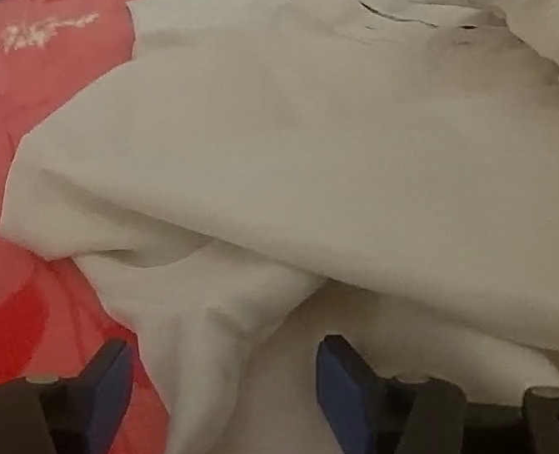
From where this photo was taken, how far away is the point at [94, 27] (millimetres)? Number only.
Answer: 491
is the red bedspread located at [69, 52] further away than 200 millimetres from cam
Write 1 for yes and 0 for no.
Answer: 1
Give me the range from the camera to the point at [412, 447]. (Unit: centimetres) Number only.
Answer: 8.2
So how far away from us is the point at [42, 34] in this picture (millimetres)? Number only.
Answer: 544
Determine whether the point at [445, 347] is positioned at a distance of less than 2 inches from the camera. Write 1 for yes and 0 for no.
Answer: 0
